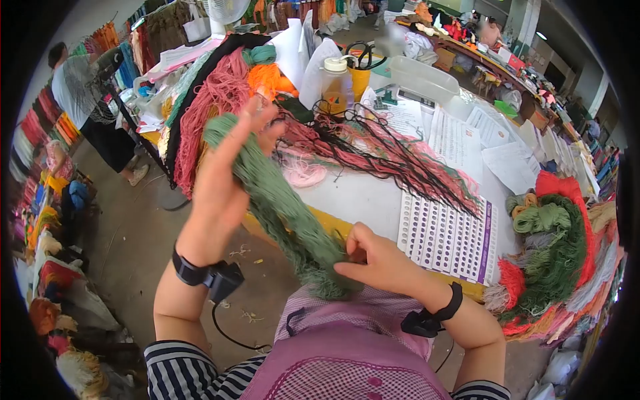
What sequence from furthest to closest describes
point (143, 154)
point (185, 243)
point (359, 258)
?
point (143, 154), point (359, 258), point (185, 243)

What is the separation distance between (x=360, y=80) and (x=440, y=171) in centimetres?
35.9

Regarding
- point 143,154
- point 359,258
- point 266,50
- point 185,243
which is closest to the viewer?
point 185,243

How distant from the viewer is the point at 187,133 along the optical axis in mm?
348

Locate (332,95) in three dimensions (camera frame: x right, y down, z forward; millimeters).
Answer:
(34, -294, 521)

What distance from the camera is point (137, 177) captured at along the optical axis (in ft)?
3.704

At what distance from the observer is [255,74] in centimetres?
40.4

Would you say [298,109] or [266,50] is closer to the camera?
[266,50]

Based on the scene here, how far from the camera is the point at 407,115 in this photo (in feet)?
1.914

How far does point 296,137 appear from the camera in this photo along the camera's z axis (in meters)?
0.451

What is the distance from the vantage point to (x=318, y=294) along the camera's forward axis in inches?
18.17

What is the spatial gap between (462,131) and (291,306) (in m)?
0.794

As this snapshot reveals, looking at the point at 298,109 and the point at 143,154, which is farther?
the point at 143,154

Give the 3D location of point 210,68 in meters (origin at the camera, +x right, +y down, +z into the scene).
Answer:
(-0.254, -0.305, 0.352)

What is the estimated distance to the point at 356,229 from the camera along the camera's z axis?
29.9 cm

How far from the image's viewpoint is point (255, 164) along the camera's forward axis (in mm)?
222

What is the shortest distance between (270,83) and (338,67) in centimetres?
17.4

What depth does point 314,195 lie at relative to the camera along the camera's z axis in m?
0.448

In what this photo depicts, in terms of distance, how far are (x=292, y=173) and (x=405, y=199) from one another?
0.264 meters

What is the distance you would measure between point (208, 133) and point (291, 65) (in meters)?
0.361

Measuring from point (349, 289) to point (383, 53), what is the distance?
3239 mm

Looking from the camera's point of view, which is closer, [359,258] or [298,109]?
[359,258]

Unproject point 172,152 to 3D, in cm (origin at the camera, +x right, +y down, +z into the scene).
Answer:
(-37.7, -12.2, 41.6)
